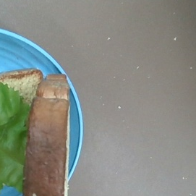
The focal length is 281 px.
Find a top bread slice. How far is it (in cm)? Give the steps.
Position in the image: (46, 170)
Edge pixels: (24, 171), (67, 173)
Apparent size = √((67 - 24)² + (173 - 171)²) = 43 px
Physical size ≈ 1.8 cm
Distance = focal length · physical size / apparent size = 281 · 1.8 / 43 = 11.8 cm
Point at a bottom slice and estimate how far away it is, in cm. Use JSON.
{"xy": [15, 80], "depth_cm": 24.3}
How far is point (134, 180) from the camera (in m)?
0.376
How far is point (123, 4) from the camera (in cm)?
28.6
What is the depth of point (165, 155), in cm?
38.6
